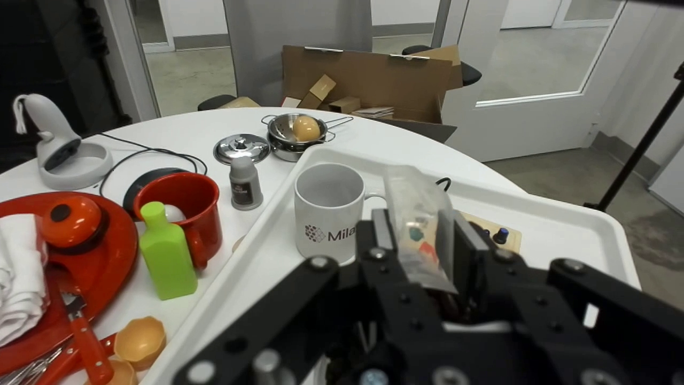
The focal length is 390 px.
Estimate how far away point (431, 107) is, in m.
1.084
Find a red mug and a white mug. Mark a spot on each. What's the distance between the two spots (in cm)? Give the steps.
Red mug: pixel (186, 190), depth ~ 48.4 cm
White mug: pixel (331, 194), depth ~ 50.2 cm
Difference across the image ~ 17.9 cm
Depth difference = 50.2 - 48.4 = 1.8 cm
Distance = sqrt(difference across the image**2 + depth difference**2) = sqrt(17.9**2 + 1.8**2) = 18.0 cm
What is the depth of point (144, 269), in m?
0.476
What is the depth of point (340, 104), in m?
1.042
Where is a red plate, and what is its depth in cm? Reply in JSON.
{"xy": [100, 268], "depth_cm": 46.9}
